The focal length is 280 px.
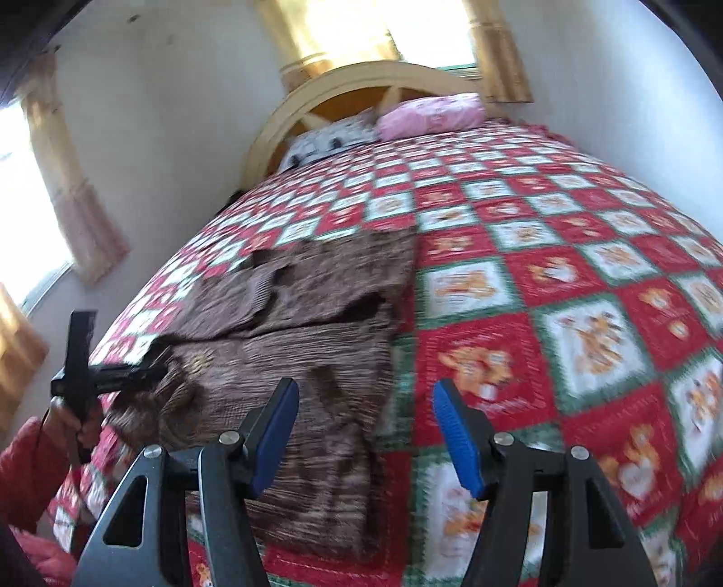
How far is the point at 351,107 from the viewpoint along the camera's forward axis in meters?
1.399

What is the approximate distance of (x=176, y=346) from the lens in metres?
0.349

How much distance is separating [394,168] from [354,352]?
26.12 inches

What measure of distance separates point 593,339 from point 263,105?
212.6 cm

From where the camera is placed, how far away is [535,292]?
0.218 meters

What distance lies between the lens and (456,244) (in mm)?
317

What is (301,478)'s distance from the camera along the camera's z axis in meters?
0.147

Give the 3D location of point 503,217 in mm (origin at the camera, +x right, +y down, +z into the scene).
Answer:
(195, -131, 341)

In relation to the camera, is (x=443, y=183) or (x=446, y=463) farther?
(x=443, y=183)

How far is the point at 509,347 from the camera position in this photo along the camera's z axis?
18.7cm

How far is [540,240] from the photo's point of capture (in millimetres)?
275

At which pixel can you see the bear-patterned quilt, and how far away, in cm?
[565,280], 21.5 cm

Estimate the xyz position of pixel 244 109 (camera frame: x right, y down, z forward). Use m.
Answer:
(-0.855, -1.431, 1.464)

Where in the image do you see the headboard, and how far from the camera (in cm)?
[344, 85], 129.8 cm

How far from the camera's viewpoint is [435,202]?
1.444ft

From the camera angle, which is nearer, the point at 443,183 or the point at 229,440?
the point at 229,440

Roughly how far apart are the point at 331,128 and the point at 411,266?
1484mm

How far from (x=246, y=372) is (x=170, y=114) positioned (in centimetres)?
250.7

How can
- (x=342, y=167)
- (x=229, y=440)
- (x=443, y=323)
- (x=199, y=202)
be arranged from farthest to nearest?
1. (x=199, y=202)
2. (x=342, y=167)
3. (x=443, y=323)
4. (x=229, y=440)
